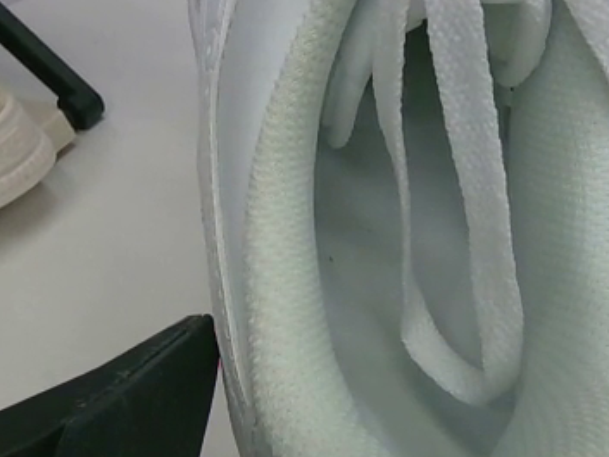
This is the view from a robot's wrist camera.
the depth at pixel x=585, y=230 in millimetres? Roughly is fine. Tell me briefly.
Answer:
95 millimeters from the camera.
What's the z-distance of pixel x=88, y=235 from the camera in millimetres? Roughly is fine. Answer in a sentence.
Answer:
It's 422 millimeters away.
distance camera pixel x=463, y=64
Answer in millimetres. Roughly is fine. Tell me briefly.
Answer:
About 97 millimeters from the camera.
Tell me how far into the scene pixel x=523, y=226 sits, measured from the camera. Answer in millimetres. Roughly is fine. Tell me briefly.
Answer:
Around 103 millimeters.
